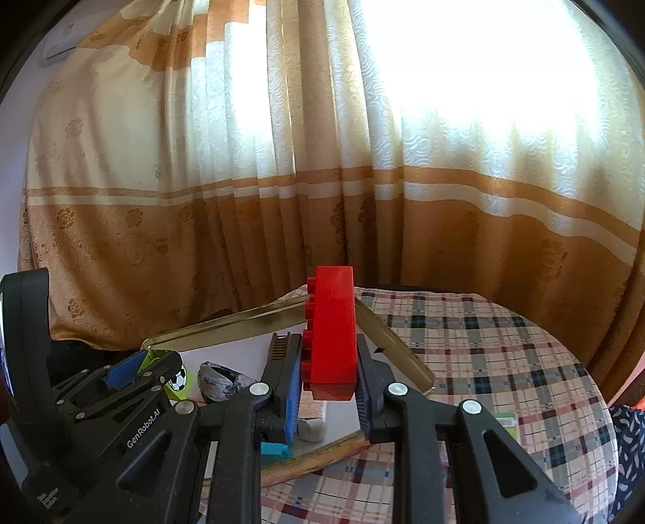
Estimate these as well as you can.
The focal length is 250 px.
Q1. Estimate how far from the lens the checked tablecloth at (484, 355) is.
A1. The depth is 257 mm.

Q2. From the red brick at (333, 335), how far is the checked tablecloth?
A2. approx 262 mm

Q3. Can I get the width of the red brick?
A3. Maybe 19 mm.

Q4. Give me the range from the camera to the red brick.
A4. The depth is 104 mm.

